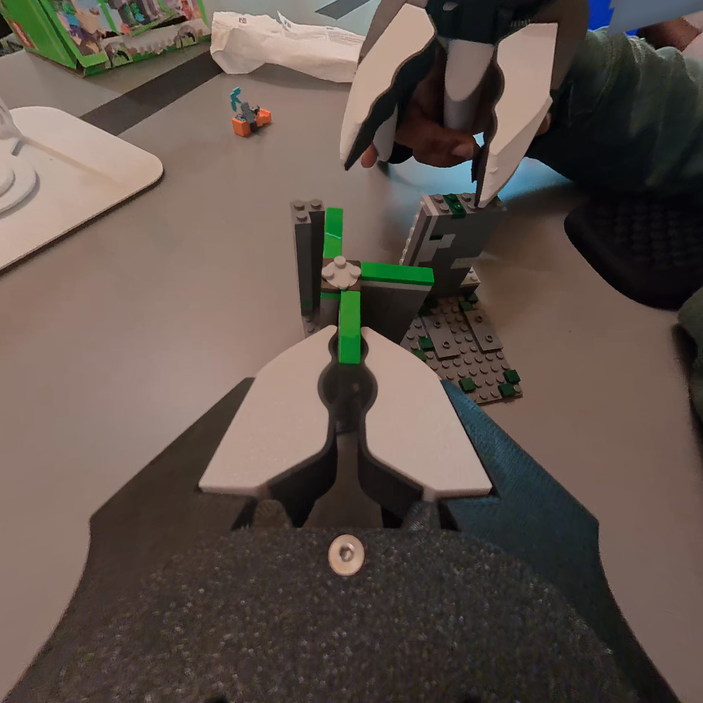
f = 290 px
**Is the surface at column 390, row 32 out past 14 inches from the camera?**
No.

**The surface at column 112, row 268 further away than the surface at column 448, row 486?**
Yes.

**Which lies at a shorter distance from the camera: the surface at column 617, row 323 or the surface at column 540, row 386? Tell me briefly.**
The surface at column 540, row 386, it seems.

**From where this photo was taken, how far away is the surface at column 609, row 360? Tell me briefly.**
Depth: 8.4 inches.

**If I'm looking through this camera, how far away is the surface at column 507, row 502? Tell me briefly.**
Estimated at 2.4 inches.

